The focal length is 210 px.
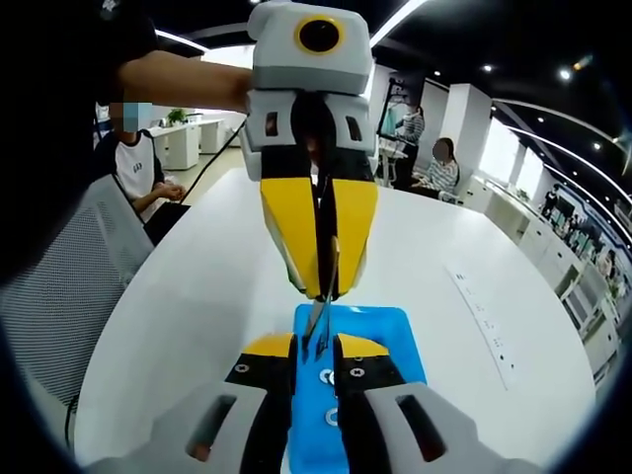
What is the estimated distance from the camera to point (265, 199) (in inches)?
3.12

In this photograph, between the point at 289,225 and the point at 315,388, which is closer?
the point at 289,225

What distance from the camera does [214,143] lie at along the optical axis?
3.422m

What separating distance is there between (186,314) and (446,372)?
34.4cm

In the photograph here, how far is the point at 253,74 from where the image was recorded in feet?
0.321

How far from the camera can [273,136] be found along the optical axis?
0.093 metres

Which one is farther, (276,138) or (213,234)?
(213,234)

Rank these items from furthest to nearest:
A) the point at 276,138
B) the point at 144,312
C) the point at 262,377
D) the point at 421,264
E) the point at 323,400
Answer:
the point at 421,264 → the point at 144,312 → the point at 323,400 → the point at 276,138 → the point at 262,377

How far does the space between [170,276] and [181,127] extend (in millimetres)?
3224

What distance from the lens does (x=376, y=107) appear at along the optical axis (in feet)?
11.105

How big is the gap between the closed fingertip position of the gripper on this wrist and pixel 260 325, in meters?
0.132

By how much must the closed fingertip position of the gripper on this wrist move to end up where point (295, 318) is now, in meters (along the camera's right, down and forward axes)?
(-0.025, 0.013, 0.066)

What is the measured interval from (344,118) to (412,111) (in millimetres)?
1972

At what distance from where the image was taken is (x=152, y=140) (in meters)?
0.625

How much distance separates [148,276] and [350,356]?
319 millimetres

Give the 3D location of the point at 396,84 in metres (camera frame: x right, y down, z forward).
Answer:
(0.710, -1.407, 1.376)

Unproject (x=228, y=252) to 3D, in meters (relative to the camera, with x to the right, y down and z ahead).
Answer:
(-0.147, 0.018, 0.325)

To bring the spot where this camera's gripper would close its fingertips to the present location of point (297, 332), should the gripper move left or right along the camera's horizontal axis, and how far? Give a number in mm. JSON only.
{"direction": "left", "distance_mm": 22}

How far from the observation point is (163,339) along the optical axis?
0.176 metres

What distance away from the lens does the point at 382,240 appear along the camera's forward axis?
432 millimetres

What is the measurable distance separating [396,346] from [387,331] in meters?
0.024

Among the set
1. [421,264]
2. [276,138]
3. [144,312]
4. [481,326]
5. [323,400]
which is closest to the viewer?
[276,138]

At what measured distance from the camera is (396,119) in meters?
1.551

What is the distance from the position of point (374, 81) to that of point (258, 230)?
4320 mm

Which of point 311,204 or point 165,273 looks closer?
point 311,204

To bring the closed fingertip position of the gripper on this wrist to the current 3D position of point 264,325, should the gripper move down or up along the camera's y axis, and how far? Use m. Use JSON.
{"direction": "down", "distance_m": 0.038}

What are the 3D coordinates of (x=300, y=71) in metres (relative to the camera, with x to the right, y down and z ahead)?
(-0.010, -0.106, 0.098)
